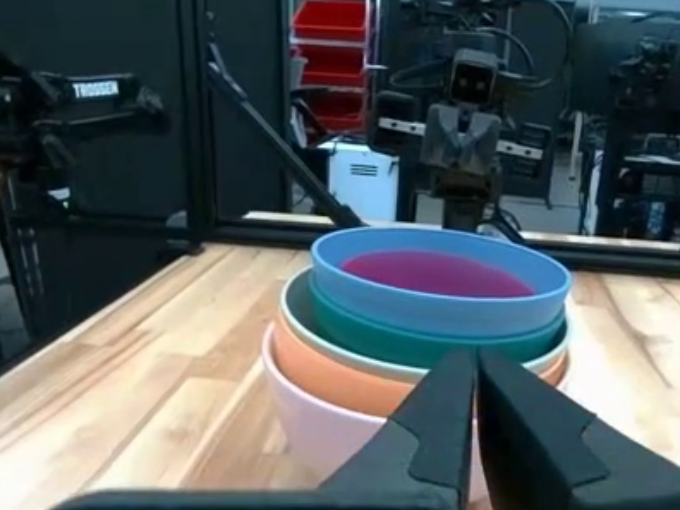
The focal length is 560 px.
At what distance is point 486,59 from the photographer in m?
0.570

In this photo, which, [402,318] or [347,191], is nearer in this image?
[402,318]

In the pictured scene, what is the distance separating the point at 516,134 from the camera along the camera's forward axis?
1.833 ft

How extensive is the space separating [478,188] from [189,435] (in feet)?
1.271

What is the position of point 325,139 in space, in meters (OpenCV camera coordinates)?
(-0.051, -0.476, 2.358)

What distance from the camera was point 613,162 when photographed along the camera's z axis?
2.417m

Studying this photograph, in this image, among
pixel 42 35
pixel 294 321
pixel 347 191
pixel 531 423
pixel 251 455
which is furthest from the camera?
pixel 347 191

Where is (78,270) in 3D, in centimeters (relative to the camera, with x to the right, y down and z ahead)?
(-38.9, 2.5, 89.6)

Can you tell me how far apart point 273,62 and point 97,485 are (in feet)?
5.209

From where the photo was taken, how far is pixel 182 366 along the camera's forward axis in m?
0.487

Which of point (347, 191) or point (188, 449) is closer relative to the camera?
point (188, 449)

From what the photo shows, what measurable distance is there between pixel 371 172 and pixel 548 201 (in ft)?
9.017

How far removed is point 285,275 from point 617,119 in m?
2.149

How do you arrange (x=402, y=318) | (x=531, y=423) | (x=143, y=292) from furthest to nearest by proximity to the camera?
1. (x=143, y=292)
2. (x=402, y=318)
3. (x=531, y=423)

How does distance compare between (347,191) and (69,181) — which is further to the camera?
(347,191)

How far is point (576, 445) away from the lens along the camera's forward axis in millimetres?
63

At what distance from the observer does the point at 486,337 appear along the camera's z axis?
0.848 ft

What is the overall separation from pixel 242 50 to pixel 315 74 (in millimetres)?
2329

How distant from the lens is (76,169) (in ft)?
2.892

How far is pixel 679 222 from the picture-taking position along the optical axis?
2475mm

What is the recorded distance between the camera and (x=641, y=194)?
244.4 centimetres

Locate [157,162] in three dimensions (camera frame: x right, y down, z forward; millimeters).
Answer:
(-384, -197, 1260)

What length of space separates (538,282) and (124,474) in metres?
0.281
